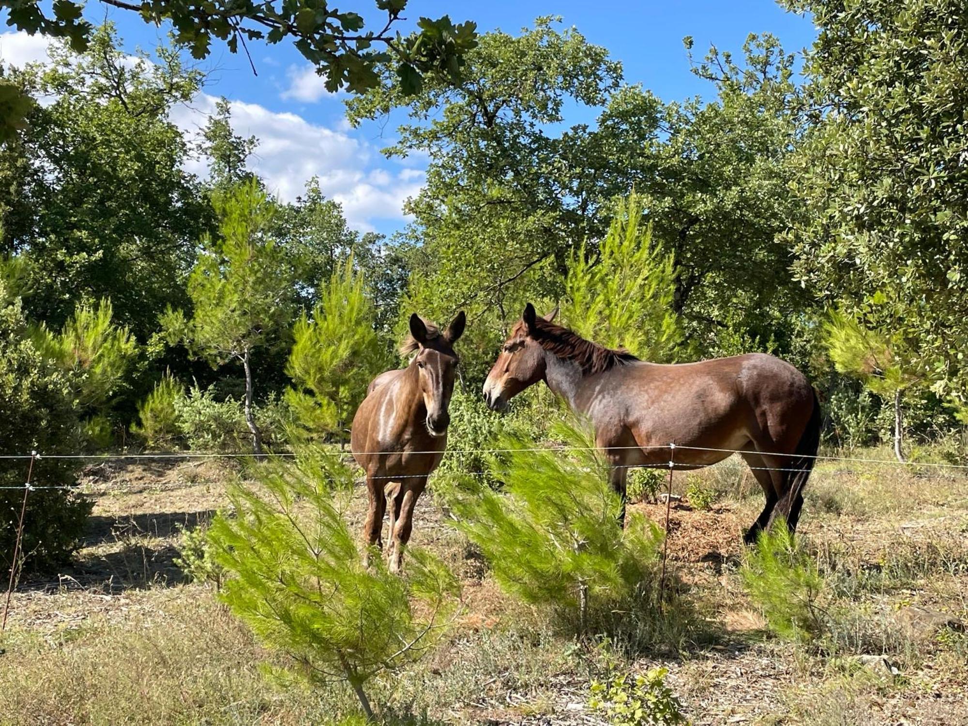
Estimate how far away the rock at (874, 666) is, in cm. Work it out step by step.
Edges: (855, 655), (899, 675)
Physical span: about 26.0 cm
Span in the image = sqrt((899 - 855)^2 + (675 - 655)^2) = 48 px
Focal length: about 680 px
Depth = focal length * physical span / span in the image = 680 * 26.0 / 48 = 368.3 cm
